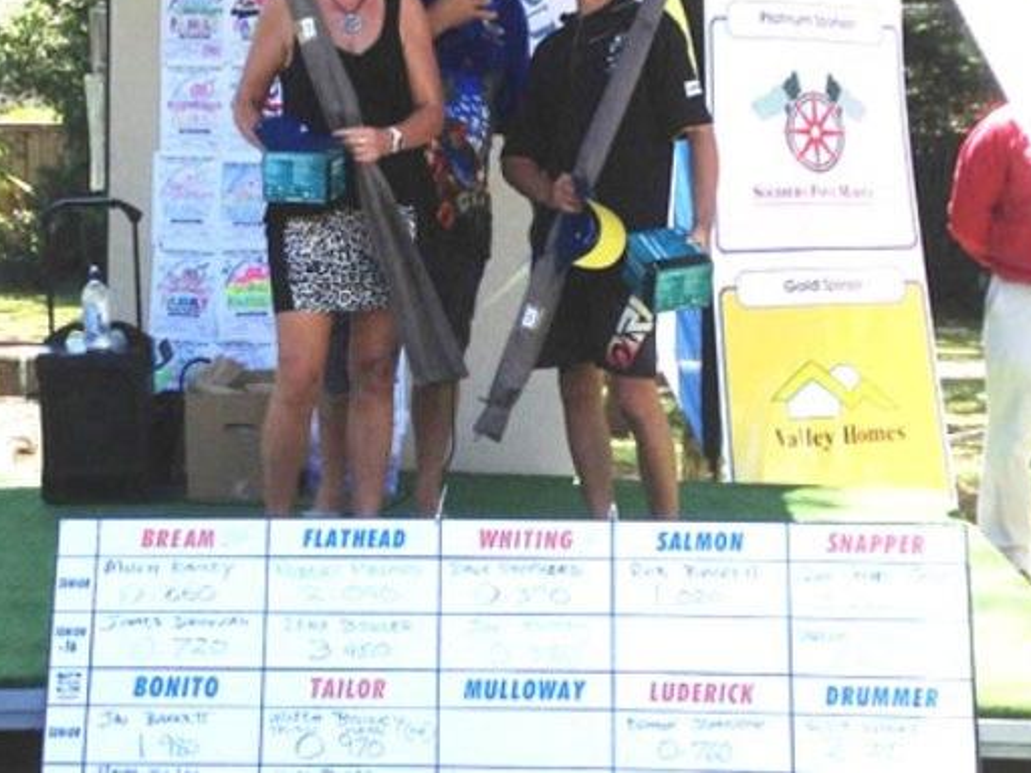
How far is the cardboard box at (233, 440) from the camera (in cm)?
569.9
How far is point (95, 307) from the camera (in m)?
5.711
